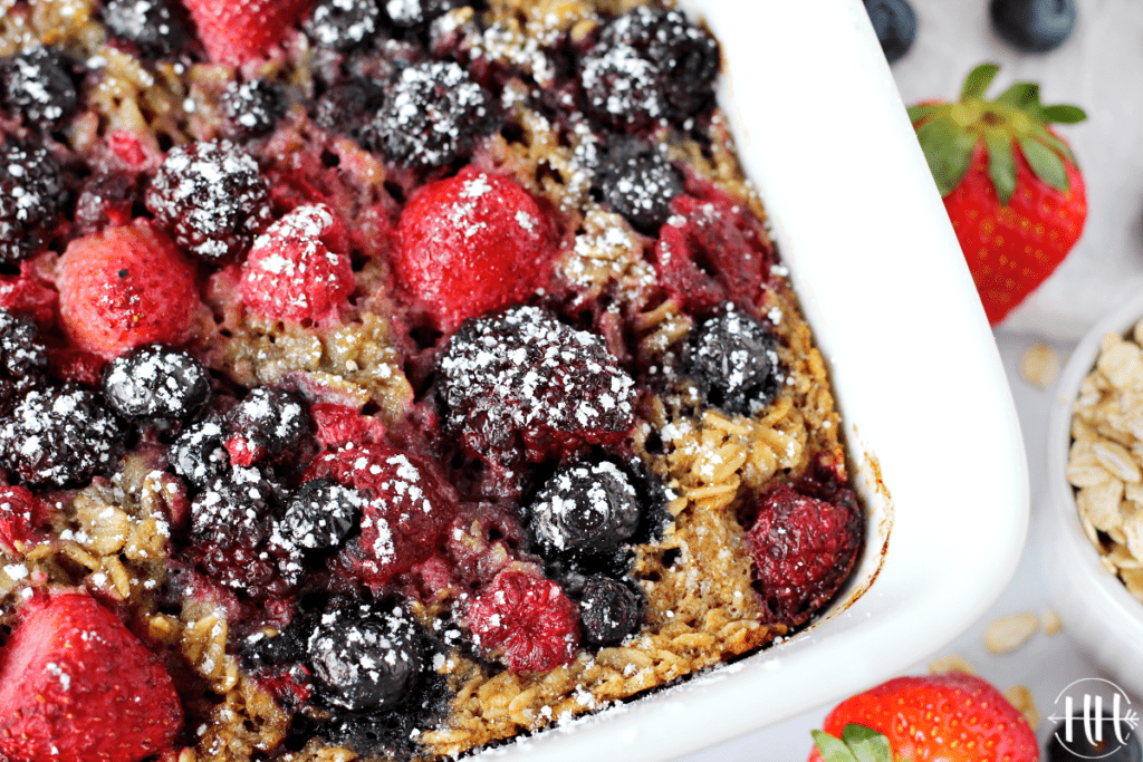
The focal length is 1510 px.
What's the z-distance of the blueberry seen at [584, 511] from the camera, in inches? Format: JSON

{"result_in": 8}

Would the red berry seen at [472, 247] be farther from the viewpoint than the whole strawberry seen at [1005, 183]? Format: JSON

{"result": false}

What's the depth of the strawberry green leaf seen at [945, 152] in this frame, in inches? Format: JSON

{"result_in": 10}

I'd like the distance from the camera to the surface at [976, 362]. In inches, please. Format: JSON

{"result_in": 8}

